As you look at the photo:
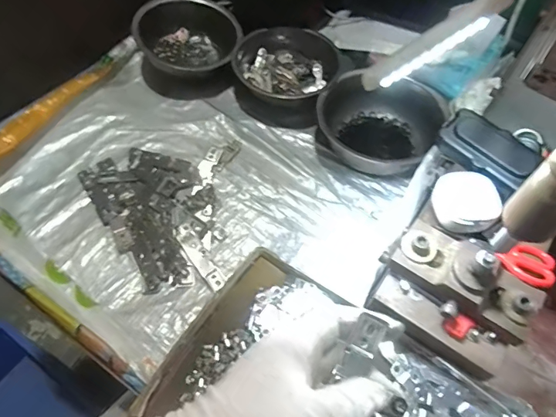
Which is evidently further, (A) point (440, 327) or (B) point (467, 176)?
(B) point (467, 176)

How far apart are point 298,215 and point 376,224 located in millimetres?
96

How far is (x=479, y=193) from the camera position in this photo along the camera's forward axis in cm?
39.8

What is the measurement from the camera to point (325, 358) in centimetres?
28.0

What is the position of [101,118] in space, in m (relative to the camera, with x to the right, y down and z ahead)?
(-0.239, -0.122, 0.594)

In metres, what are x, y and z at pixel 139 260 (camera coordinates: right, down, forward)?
(-0.153, 0.058, 0.486)

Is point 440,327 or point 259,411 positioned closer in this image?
point 259,411

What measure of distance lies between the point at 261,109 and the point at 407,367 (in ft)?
1.256

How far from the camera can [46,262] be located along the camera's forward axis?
468 mm

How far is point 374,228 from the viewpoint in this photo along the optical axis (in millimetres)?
529

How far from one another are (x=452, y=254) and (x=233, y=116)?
0.347m

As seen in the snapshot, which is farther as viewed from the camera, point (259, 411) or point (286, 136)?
point (286, 136)

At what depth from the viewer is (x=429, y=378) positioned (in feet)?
1.209

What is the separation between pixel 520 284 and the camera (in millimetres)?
368

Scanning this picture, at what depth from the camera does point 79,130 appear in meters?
0.580

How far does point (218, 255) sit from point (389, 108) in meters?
0.319

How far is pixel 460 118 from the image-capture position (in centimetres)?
44.7

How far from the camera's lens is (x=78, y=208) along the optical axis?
1.702 ft

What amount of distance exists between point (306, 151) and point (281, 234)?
5.08 inches

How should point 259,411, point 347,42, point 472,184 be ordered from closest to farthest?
point 259,411 → point 472,184 → point 347,42

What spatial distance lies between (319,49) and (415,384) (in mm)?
472

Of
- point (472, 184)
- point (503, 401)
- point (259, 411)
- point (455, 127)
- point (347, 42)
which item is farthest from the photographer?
point (347, 42)

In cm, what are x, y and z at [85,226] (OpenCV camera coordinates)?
(-22.2, 2.1, 50.6)
